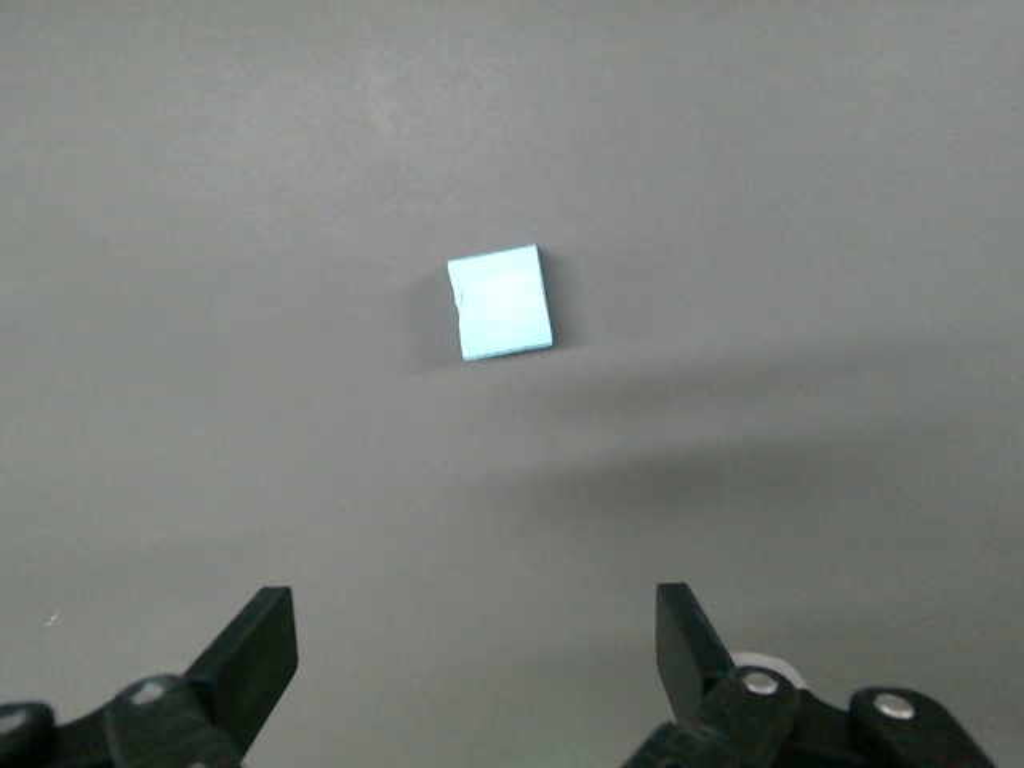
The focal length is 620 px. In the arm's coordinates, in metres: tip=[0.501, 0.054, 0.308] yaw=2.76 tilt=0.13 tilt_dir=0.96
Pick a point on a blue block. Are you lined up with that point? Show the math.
Blue block: at (500, 287)
Where the gripper would land: (516, 384)
Offset right in the picture ≈ -0.007 m
Offset up in the picture ≈ 0.076 m
Picture right, in the arm's axes = (cos(yaw), sin(yaw)) = (cos(2.76), sin(2.76)) = (-0.928, 0.372)
Picture up, in the arm's axes = (-sin(yaw), cos(yaw)) = (-0.372, -0.928)
Move = offset right * picture right + offset up * picture up = -0.007 * (-0.928, 0.372) + 0.076 * (-0.372, -0.928) = (-0.022, -0.073) m
Target = tip + move = (0.501, 0.054) + (-0.022, -0.073) = (0.479, -0.019) m
Length of the move = sqrt((-0.022)^2 + (-0.073)^2) = 0.076 m
Lined up (within 0.02 m)? 0.076 >= 0.02, so no
